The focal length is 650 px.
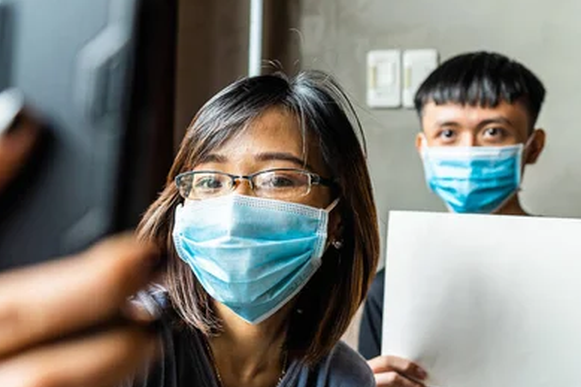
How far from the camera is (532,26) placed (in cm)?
130

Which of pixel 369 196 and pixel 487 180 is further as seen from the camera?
pixel 487 180

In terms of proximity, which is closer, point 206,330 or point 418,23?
point 206,330

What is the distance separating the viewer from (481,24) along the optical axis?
52.1 inches

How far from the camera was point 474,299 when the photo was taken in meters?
0.89

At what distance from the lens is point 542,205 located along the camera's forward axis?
1.32 meters

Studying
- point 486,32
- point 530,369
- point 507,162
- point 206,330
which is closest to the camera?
point 206,330

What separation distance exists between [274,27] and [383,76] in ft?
0.85

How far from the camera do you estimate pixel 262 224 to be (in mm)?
692

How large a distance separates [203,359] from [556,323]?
46 cm

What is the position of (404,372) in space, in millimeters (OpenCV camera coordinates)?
(150, 237, 869)

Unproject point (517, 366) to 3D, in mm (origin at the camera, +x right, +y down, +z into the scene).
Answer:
(298, 228, 865)

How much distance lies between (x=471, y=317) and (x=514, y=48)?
658 mm

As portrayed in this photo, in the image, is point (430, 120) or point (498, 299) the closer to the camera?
point (498, 299)

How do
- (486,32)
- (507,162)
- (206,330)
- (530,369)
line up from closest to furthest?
1. (206,330)
2. (530,369)
3. (507,162)
4. (486,32)

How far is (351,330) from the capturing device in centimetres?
109

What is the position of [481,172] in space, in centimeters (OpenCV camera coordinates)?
(30, -3, 103)

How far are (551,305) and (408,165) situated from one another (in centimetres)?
55

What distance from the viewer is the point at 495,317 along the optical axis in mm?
880

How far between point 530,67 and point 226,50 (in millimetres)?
608

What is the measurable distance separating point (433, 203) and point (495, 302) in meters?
0.49

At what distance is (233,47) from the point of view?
122 centimetres

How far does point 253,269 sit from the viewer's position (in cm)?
69
